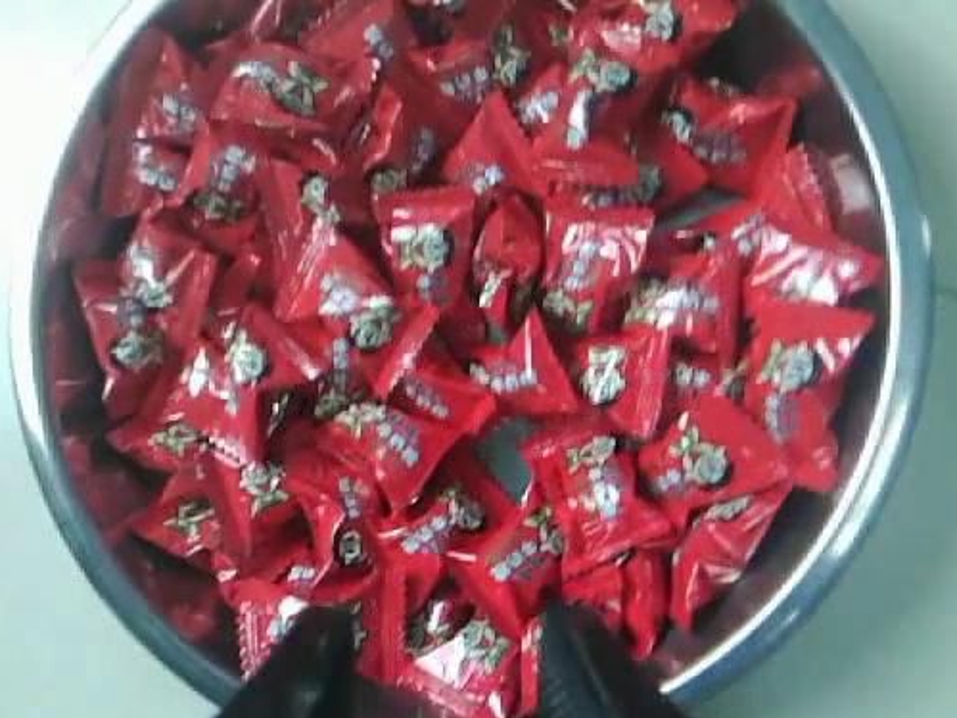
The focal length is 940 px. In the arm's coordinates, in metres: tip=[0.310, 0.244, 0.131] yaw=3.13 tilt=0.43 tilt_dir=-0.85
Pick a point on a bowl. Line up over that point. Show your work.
Bowl: pixel (902, 384)
Where the gripper would land: (585, 528)
Gap right in the picture ≈ 0.071 m
Gap up in the picture ≈ 0.038 m
Picture right, in the arm's axes = (cos(yaw), sin(yaw)) = (cos(3.13), sin(3.13)) = (-1.000, 0.012)
Picture up, in the arm's axes = (-sin(yaw), cos(yaw)) = (-0.012, -1.000)
Move = gap right * picture right + gap up * picture up = 0.071 * (-1.000, 0.012) + 0.038 * (-0.012, -1.000) = (-0.071, -0.037) m
Goal = tip + move = (0.310, 0.244) + (-0.071, -0.037) = (0.239, 0.207) m
Length of the move = sqrt((-0.071)^2 + (-0.037)^2) = 0.080 m
Already lined up (within 0.02 m)? 0.080 >= 0.02, so no
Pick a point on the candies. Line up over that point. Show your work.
Candies: pixel (472, 329)
Where the gripper would land: (585, 528)
Gap right in the picture ≈ -0.035 m
Gap up in the picture ≈ 0.052 m
Picture right, in the arm's axes = (cos(yaw), sin(yaw)) = (cos(3.13), sin(3.13)) = (-1.000, 0.012)
Picture up, in the arm's axes = (-sin(yaw), cos(yaw)) = (-0.012, -1.000)
Move = gap right * picture right + gap up * picture up = -0.035 * (-1.000, 0.012) + 0.052 * (-0.012, -1.000) = (0.034, -0.052) m
Goal = tip + move = (0.310, 0.244) + (0.034, -0.052) = (0.344, 0.192) m
Length of the move = sqrt(0.034^2 + (-0.052)^2) = 0.062 m
Already lined up (within 0.02 m)? 0.062 >= 0.02, so no
